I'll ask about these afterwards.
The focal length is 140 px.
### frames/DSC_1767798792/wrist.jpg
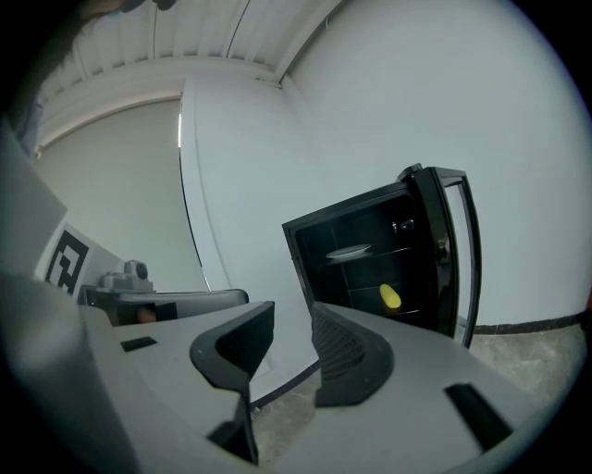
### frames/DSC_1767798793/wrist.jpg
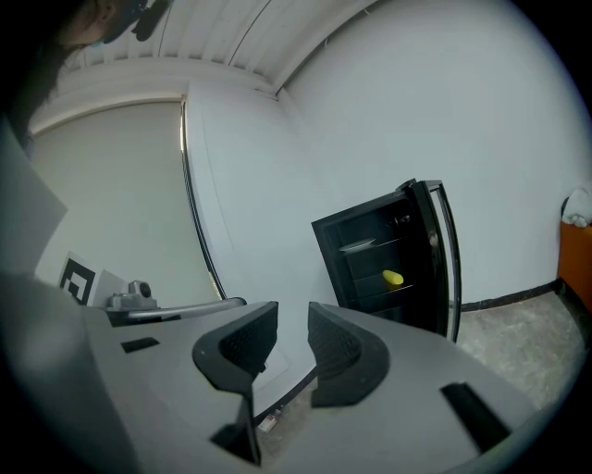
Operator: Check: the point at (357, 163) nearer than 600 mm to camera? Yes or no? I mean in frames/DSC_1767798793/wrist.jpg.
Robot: no
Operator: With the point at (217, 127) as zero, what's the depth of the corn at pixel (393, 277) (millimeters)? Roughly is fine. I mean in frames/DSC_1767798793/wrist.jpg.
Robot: -249
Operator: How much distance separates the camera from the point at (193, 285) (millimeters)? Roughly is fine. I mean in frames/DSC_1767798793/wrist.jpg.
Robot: 723
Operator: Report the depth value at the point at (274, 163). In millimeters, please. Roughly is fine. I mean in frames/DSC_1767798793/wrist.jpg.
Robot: 1030
